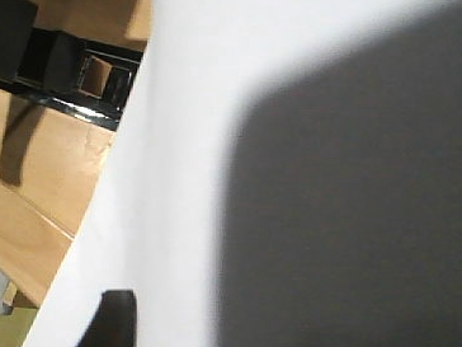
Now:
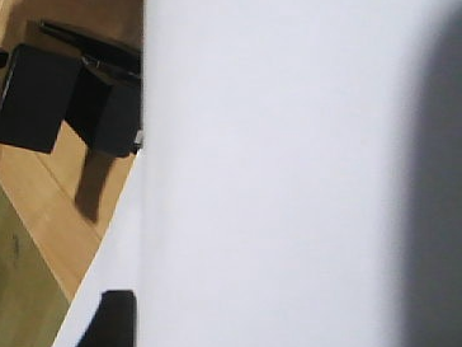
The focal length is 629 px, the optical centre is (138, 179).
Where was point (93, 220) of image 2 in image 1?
[17, 184]
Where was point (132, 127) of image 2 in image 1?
[77, 66]
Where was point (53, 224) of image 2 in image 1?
out of view
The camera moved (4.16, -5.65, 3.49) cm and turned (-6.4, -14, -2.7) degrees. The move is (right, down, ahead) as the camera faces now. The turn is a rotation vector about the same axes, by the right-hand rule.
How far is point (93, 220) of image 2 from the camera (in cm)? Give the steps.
Match in image 1: (17, 184)
Lens distortion: small
With the camera's turn undone = (17, 184) rotated by (6.4, 14, 2.7) degrees = (174, 112)
Shift in y = 112 - 220 = -108 px
Pixels from centre = 112 - 179 = -67 px
Depth = (focal length * move down - pixels from centre * move ahead) / shift = (629 * (-5.65) - (-67) * 3.49) / (-108) = (-3553.85 - (-233.83)) / (-108) = -3320.02 / (-108) = 30.7 cm
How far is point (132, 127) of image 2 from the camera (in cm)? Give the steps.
Match in image 1: (77, 66)
Lens distortion: small
With the camera's turn undone = (77, 66) rotated by (6.4, 14, 2.7) degrees = (239, -9)
Shift in y = -9 - 127 = -136 px
Pixels from centre = -9 - 179 = -188 px
Depth = (focal length * move down - pixels from centre * move ahead) / shift = (629 * (-5.65) - (-188) * 3.49) / (-136) = (-3553.85 - (-656.12)) / (-136) = -2897.73 / (-136) = 21.3 cm
